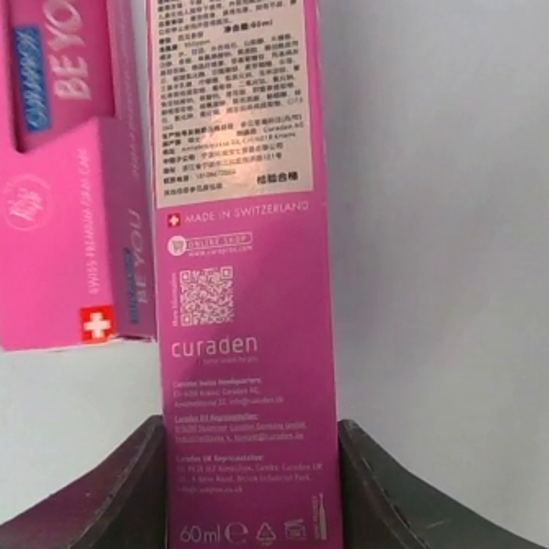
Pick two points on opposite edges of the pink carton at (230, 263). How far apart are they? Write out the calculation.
Actual size ≈ 3.5 cm
Endpoints: (158, 267), (327, 260)
Size in pixels = √((327 - 158)² + (267 - 260)²) = 169 px
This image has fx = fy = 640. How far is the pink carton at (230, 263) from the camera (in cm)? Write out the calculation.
Depth = focal length × actual size / size in pixels = 640 × 3.5 / 169 = 13.3 cm
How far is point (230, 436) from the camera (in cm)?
12.9
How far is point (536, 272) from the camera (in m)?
0.188
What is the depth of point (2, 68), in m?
0.179
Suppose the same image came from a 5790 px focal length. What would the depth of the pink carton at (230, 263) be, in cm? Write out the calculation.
Depth = focal length × actual size / size in pixels = 5790 × 3.5 / 169 = 119.9 cm
